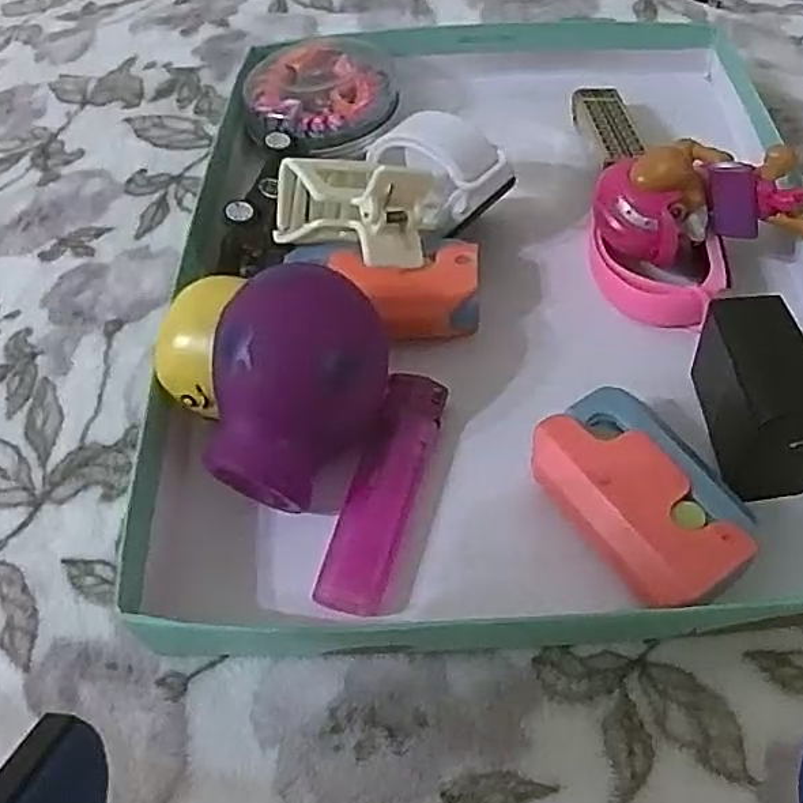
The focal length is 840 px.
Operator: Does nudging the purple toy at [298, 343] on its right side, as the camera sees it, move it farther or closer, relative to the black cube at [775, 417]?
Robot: Farther
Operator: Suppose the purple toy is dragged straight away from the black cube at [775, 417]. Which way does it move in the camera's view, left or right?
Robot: Left
